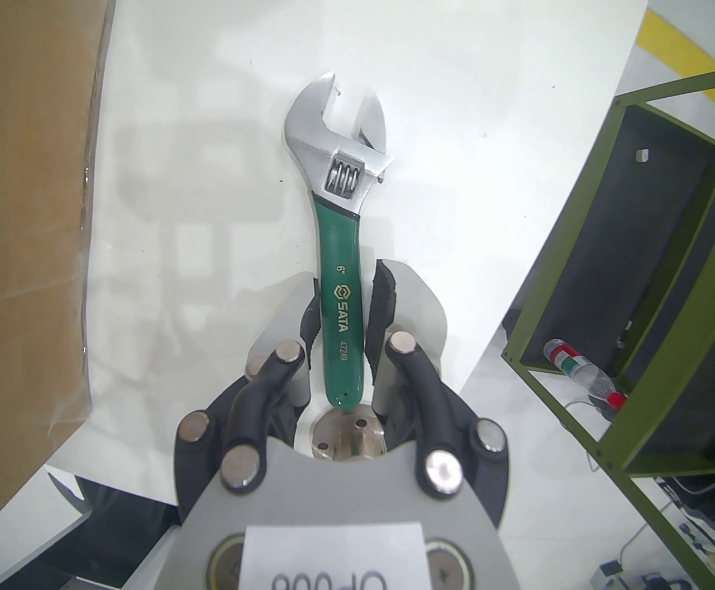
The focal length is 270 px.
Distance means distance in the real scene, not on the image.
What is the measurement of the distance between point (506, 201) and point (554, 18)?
6.9 centimetres

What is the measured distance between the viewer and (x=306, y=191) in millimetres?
111

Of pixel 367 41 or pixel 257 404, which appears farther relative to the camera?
pixel 367 41

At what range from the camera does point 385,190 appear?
4.35 inches

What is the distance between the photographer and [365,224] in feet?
0.38

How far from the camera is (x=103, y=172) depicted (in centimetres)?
10.8

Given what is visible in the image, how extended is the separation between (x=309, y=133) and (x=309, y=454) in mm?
176

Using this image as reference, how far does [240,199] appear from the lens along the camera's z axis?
4.41 inches

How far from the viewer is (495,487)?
58 millimetres

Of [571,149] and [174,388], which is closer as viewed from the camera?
[571,149]

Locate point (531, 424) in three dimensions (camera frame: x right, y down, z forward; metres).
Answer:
(0.680, 0.509, 0.951)

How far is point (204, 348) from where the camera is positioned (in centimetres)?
14.0

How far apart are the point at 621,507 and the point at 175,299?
210.8 cm

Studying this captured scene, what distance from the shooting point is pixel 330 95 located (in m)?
0.10

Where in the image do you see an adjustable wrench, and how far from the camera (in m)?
[341, 224], 0.110 m

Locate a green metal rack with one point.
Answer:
(642, 280)

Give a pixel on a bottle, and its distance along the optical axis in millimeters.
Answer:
(582, 374), 603 millimeters

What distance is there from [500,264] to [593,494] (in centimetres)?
174.9

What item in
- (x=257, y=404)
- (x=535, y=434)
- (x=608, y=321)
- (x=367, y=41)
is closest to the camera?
(x=257, y=404)

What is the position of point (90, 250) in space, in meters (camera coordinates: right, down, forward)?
(-0.121, -0.017, 0.121)
